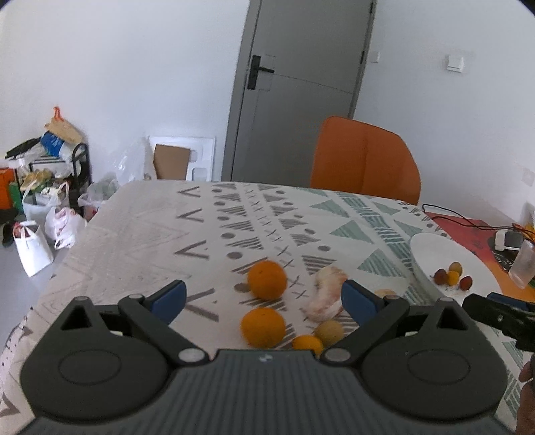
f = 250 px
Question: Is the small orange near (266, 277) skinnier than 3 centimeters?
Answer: no

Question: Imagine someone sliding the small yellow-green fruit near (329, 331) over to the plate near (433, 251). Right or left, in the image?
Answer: right

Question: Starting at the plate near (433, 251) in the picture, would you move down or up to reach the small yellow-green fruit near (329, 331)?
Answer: down

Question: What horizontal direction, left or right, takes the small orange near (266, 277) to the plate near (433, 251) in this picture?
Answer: right

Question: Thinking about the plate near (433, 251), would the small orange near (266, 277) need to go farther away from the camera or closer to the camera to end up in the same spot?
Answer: farther

